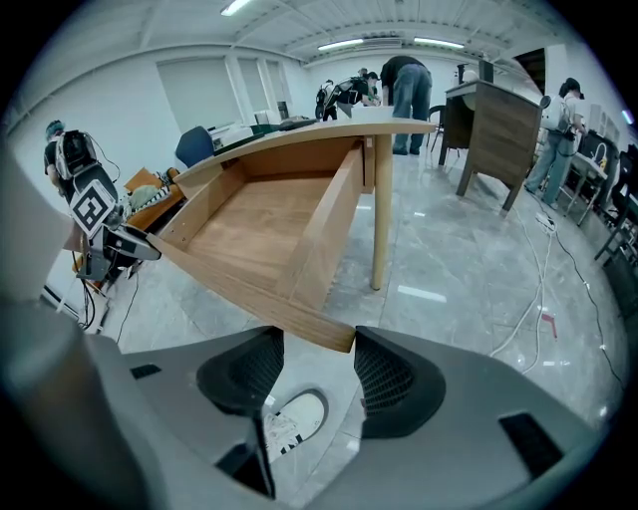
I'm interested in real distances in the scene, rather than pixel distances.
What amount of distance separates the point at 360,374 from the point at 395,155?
81.32 inches

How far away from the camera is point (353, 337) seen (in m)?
0.079

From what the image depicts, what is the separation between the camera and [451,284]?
417 mm

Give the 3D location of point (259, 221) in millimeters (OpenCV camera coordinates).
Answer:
(-85, -46, 210)

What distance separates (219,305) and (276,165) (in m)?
0.557

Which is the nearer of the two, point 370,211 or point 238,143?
point 238,143

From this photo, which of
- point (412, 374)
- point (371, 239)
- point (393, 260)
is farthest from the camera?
point (371, 239)

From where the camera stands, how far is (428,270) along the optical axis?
0.476 meters

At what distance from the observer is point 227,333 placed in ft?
1.464

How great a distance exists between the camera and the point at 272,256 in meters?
0.168

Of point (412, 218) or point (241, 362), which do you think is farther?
point (412, 218)

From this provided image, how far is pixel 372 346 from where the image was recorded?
2.73 inches

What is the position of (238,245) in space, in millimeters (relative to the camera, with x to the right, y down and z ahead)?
(-108, -10, 192)

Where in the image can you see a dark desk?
[498,120]

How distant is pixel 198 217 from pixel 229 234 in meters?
0.102

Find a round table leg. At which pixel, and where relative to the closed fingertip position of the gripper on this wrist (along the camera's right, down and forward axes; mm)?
(379, 219), offset (148, -129, 216)

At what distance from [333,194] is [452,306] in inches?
20.94

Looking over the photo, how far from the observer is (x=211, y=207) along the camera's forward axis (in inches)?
10.87

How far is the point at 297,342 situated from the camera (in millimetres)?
403
